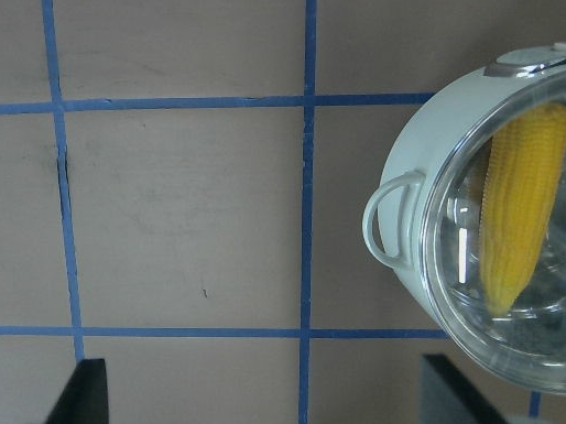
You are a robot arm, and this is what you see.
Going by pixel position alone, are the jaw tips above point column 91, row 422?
Yes.
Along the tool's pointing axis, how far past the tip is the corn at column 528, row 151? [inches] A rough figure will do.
9 in ahead.
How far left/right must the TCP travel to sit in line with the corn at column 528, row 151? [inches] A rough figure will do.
Should be 9 in right.
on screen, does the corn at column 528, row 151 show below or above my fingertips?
The corn at column 528, row 151 appears above the fingertips in the frame.
